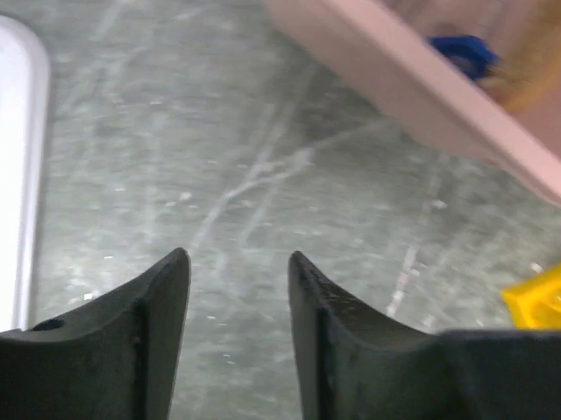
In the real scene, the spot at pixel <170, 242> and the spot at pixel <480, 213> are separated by 25.7 centimeters, point to point.
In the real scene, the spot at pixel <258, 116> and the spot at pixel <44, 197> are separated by 17.0 centimeters, point to point.
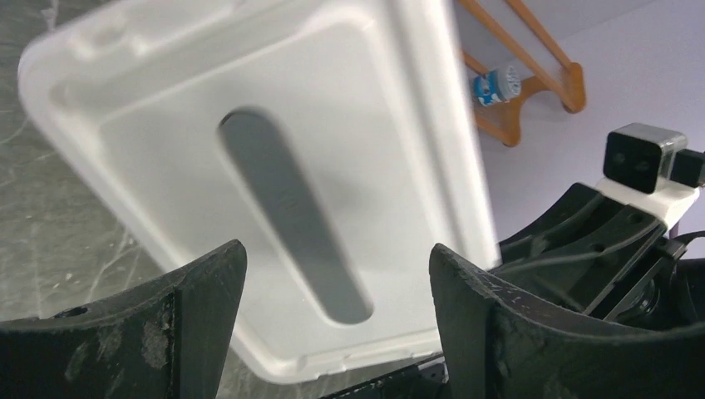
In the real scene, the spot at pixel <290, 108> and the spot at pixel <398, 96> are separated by 5.7 centimeters, point to point.
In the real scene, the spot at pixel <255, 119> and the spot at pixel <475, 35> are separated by 59.9 centimeters, point to point.
